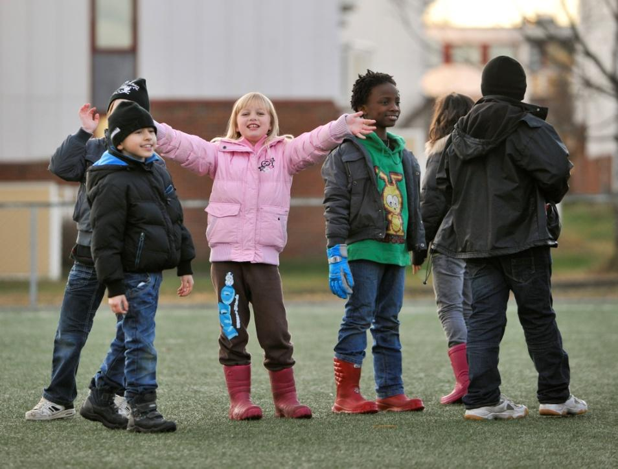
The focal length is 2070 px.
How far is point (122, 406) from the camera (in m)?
11.273
